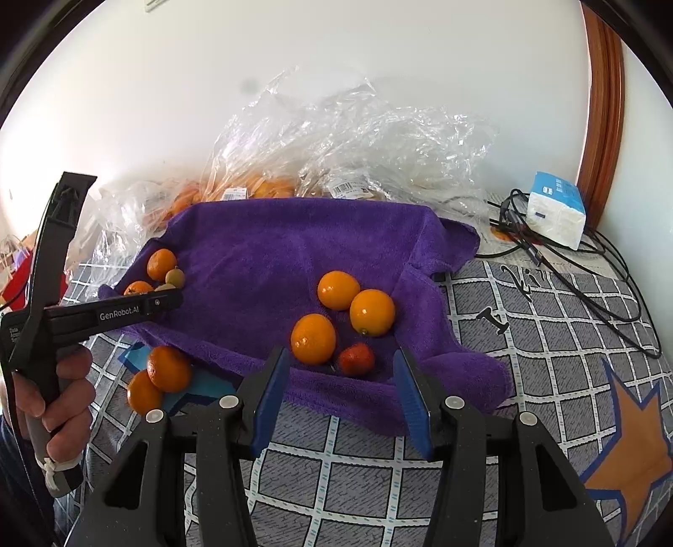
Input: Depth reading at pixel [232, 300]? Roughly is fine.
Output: ~228 millimetres
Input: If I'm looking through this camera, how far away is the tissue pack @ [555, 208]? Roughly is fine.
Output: ~236 millimetres
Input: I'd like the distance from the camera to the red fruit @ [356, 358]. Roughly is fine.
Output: ~158 millimetres
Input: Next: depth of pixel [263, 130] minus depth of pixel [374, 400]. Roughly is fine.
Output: ~205 millimetres
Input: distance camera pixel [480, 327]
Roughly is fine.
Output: ~184 millimetres
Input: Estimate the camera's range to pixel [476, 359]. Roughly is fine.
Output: ~128 millimetres
